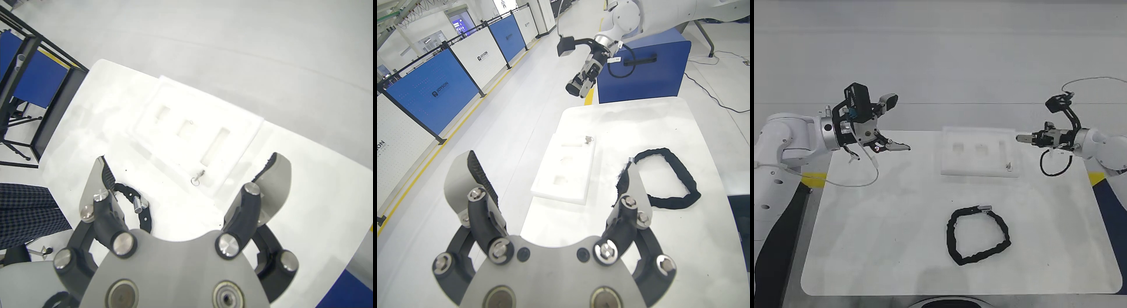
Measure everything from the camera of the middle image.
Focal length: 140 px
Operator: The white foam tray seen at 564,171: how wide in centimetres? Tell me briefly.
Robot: 20.5 cm wide.
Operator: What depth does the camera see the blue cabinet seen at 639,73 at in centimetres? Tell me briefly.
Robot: 65.9 cm, roughly.
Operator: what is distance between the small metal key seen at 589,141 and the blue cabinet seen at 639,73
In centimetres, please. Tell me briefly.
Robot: My estimate is 44.4 cm.
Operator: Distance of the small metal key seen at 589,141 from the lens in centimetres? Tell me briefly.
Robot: Its depth is about 58.9 cm.
